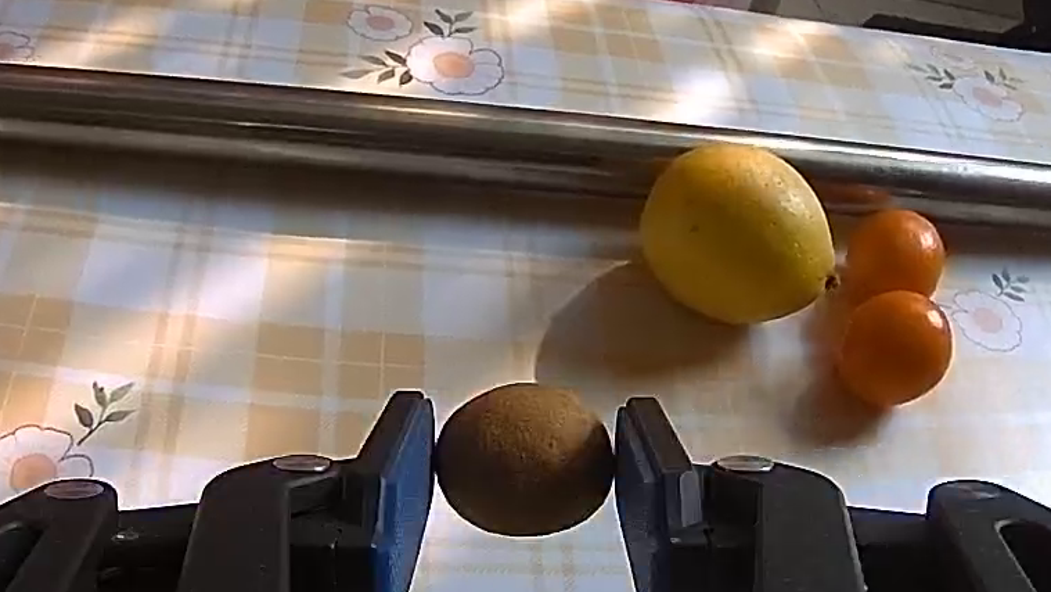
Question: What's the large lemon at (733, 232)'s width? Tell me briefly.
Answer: About 6 cm, judging by the image.

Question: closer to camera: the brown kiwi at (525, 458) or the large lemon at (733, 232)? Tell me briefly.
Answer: The brown kiwi, I think.

